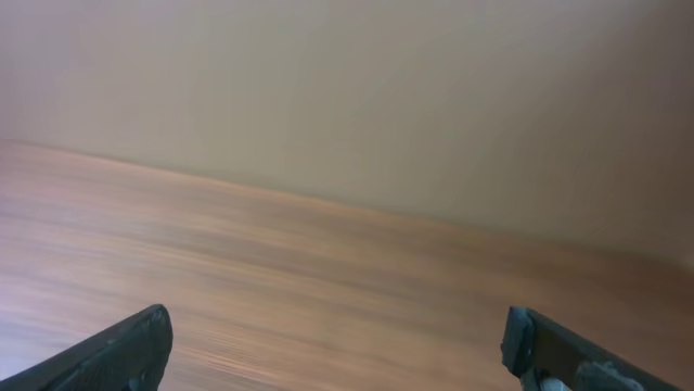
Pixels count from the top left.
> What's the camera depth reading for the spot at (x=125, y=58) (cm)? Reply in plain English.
About 60.7 centimetres.
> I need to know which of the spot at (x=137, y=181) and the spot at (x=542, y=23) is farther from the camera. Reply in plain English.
Looks like the spot at (x=137, y=181).
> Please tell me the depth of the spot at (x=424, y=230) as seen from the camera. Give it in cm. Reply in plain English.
Around 57.6 centimetres.
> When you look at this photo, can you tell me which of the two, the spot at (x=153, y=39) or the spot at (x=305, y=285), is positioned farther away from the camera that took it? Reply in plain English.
The more distant is the spot at (x=153, y=39).
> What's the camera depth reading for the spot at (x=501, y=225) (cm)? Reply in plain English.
That's 62.0 centimetres.
